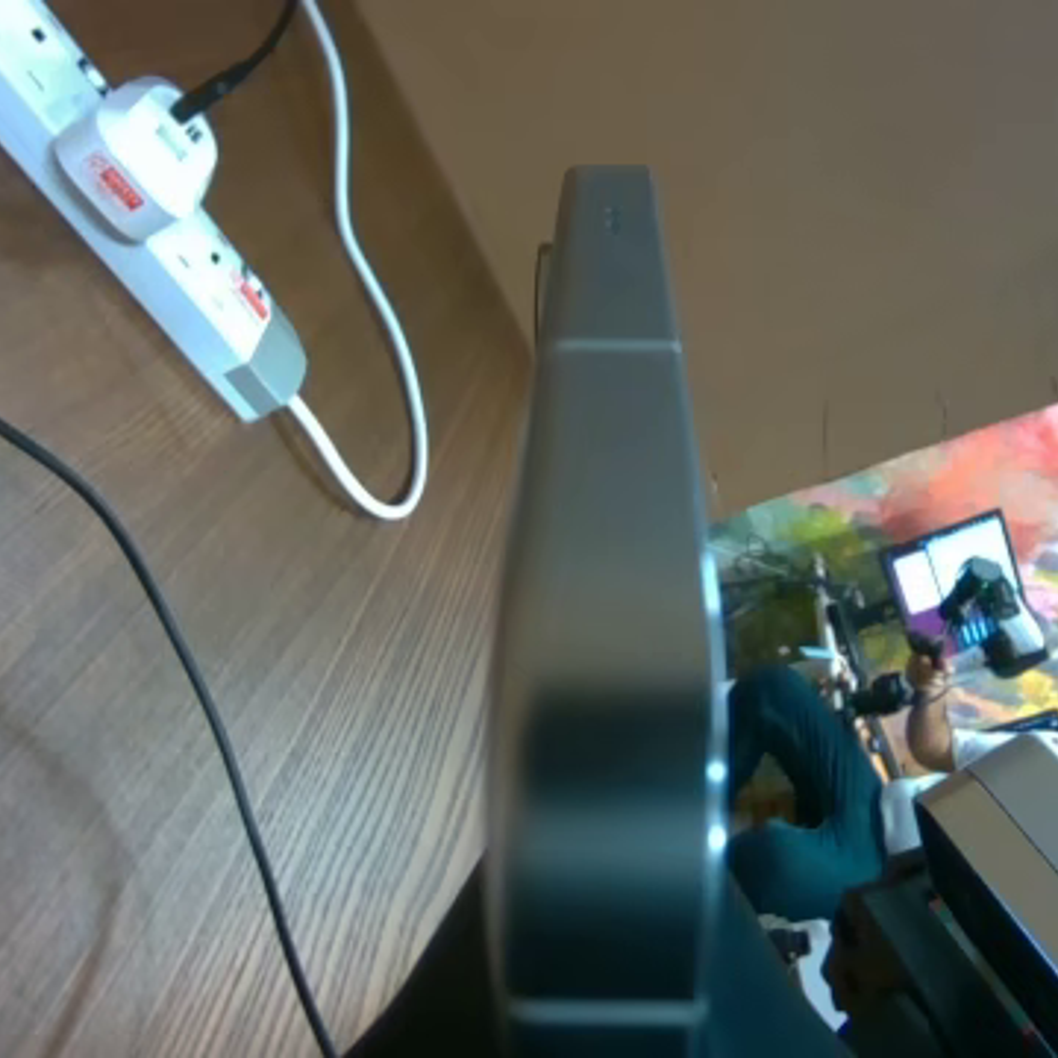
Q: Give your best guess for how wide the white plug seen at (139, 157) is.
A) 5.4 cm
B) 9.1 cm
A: A) 5.4 cm
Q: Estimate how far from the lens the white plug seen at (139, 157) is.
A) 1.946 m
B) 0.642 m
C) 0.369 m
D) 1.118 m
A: C) 0.369 m
